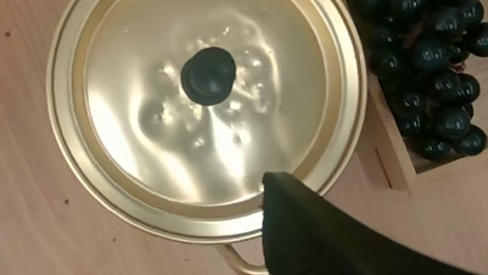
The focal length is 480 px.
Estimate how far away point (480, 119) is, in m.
0.33
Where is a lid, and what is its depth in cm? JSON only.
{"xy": [150, 107], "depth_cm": 25.5}
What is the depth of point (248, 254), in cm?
31.6
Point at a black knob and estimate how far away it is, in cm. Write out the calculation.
Position in the image: (209, 74)
Endpoints: (180, 76), (235, 76)
Apparent span = 235 − 180 = 55 px
True span ≈ 2.7 cm
Distance = focal length × true span / apparent span = 480 × 2.7 / 55 = 23.6 cm
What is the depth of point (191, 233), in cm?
24.6
